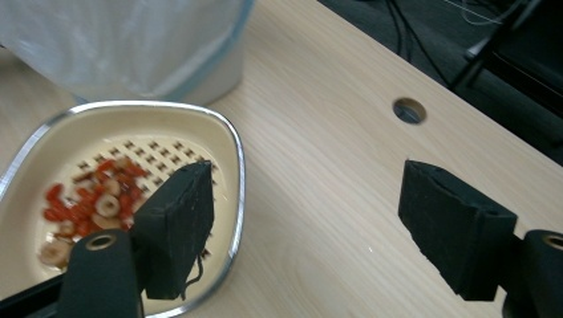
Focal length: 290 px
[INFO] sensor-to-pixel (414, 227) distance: 3.5 inches
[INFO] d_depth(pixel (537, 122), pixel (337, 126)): 38.0 inches
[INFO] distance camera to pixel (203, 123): 8.5 inches
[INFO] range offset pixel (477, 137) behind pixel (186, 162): 7.0 inches
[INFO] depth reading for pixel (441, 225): 3.0 inches
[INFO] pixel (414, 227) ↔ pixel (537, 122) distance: 68.0 inches
